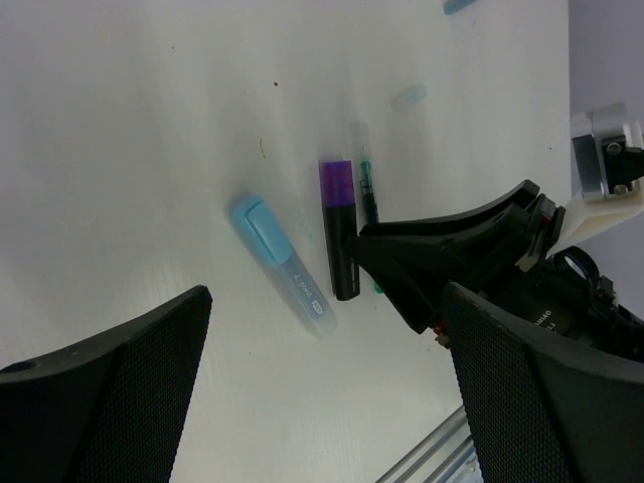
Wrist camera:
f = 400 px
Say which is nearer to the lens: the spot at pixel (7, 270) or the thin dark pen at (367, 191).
The spot at pixel (7, 270) is nearer the lens.
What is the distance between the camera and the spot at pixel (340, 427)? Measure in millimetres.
I'd estimate 324 millimetres.
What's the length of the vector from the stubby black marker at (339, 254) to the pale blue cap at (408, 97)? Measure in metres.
About 0.165 metres apart.
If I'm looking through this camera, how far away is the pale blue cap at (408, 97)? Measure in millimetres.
Looks like 355 millimetres.
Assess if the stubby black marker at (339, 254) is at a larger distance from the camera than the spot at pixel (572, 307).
Yes.
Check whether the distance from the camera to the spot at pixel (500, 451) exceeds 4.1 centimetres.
Yes.
